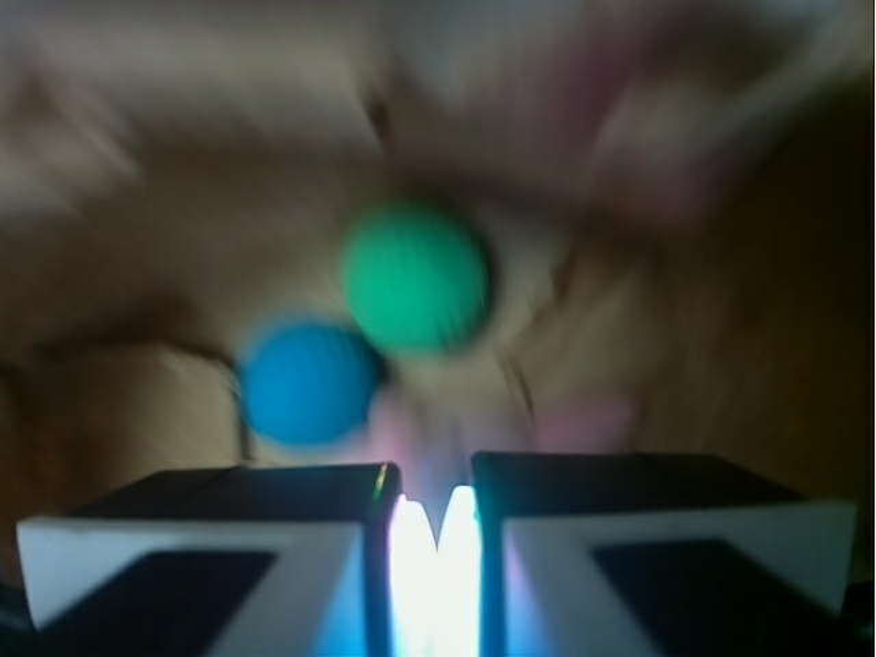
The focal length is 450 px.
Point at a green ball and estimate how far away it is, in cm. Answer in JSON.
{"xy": [414, 278], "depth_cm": 11.1}
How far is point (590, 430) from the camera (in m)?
0.135
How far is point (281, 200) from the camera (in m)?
0.139
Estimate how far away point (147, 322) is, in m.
0.169
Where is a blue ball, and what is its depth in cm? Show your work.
Position in the image: (308, 383)
Edges: (240, 383), (379, 383)
Size in the image = 379 - 240 = 139 px
Real size ≈ 4.0 cm
Distance from the camera = focal length * real size / size in the image = 450 * 4.0 / 139 = 12.9 cm
